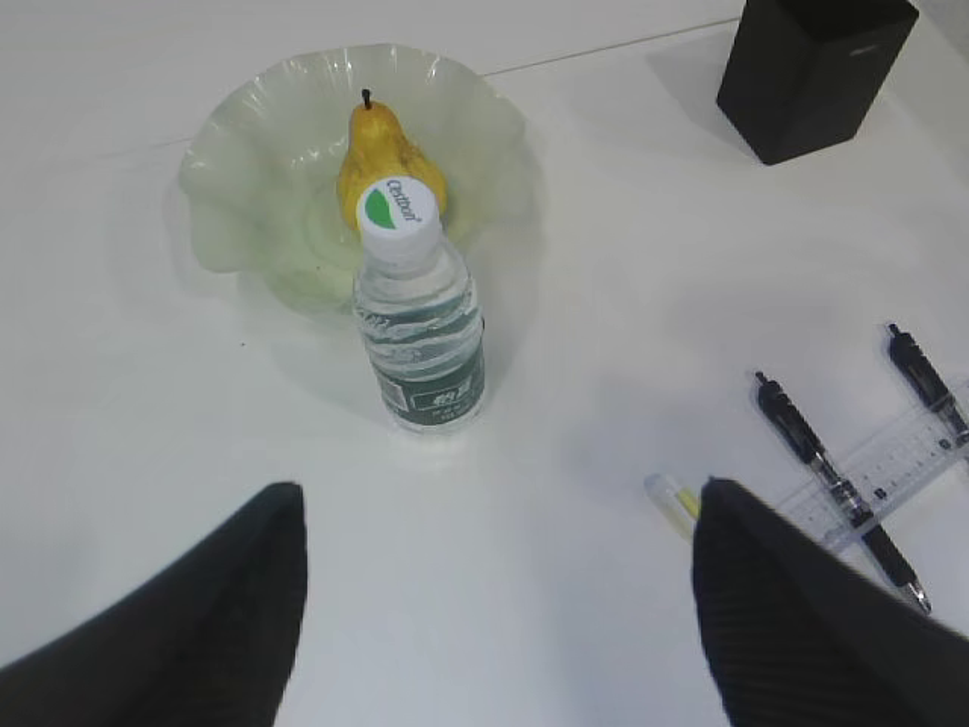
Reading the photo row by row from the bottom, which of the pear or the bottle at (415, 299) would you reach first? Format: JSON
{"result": "the bottle"}
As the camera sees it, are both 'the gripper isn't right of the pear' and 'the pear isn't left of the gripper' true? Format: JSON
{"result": "no"}
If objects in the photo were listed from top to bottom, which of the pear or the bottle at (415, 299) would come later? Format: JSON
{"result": "the bottle"}
